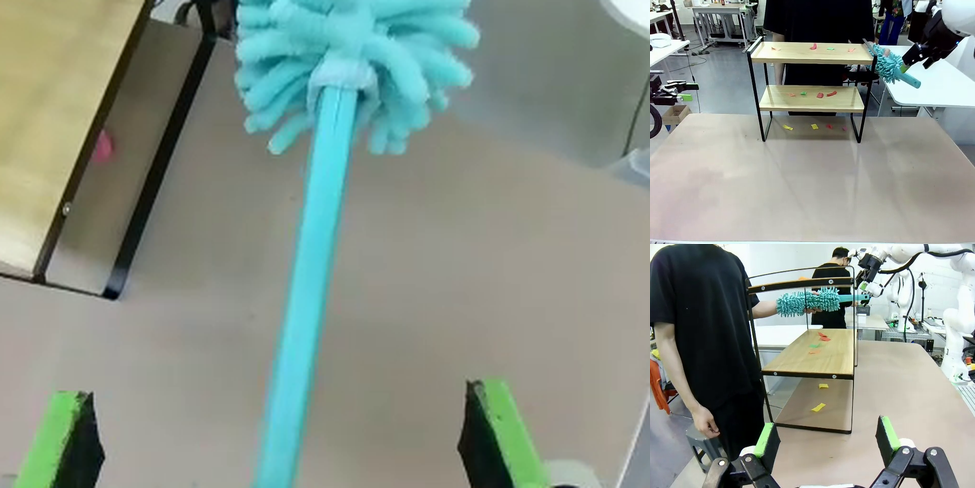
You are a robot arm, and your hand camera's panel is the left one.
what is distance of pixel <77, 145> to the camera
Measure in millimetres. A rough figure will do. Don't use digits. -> Three hundred nineteen millimetres
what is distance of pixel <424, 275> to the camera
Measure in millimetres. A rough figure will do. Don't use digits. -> Four hundred sixty-eight millimetres
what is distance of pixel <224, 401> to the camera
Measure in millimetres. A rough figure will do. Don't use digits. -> Four hundred sixty-two millimetres
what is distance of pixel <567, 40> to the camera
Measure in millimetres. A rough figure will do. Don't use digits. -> One thousand three hundred eighty-nine millimetres
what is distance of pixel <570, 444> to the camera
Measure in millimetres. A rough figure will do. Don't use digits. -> Four hundred fifty millimetres
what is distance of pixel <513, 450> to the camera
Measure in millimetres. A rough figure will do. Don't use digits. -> One hundred nineteen millimetres
